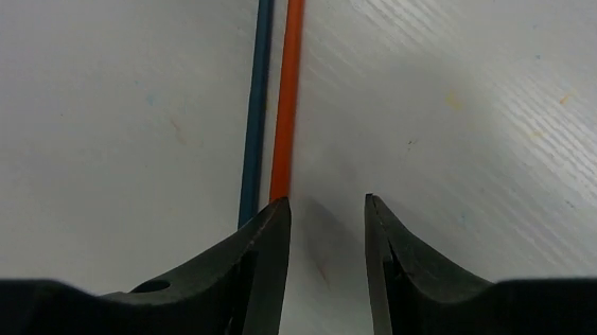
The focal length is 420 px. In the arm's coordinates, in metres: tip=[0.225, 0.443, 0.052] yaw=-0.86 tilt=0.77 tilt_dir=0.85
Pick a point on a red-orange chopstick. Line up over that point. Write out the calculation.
Red-orange chopstick: pixel (288, 53)
Going straight down, the gripper lands at: (336, 192)
Gap right in the picture ≈ -0.015 m
Gap up in the picture ≈ 0.056 m
Picture right, in the arm's axes = (cos(yaw), sin(yaw)) = (cos(-0.86), sin(-0.86)) = (0.652, -0.758)
Picture up, in the arm's axes = (-sin(yaw), cos(yaw)) = (0.758, 0.652)
Move = gap right × picture right + gap up × picture up = -0.015 × (0.652, -0.758) + 0.056 × (0.758, 0.652) = (0.033, 0.048) m
New position = tip + move = (0.225, 0.443) + (0.033, 0.048) = (0.258, 0.491) m
Length of the move = √(0.033² + 0.048²) = 0.058 m
Lined up before the move (within 0.02 m)? 0.058 ≥ 0.02, so no
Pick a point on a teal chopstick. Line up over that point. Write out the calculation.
Teal chopstick: pixel (259, 53)
Going straight down, the gripper lands at: (336, 192)
Gap right in the picture ≈ -0.028 m
Gap up in the picture ≈ 0.055 m
Picture right, in the arm's axes = (cos(yaw), sin(yaw)) = (cos(-0.86), sin(-0.86)) = (0.652, -0.758)
Picture up, in the arm's axes = (-sin(yaw), cos(yaw)) = (0.758, 0.652)
Move = gap right × picture right + gap up × picture up = -0.028 × (0.652, -0.758) + 0.055 × (0.758, 0.652) = (0.023, 0.057) m
New position = tip + move = (0.225, 0.443) + (0.023, 0.057) = (0.248, 0.500) m
Length of the move = √(0.023² + 0.057²) = 0.061 m
Lined up before the move (within 0.02 m)? 0.061 ≥ 0.02, so no
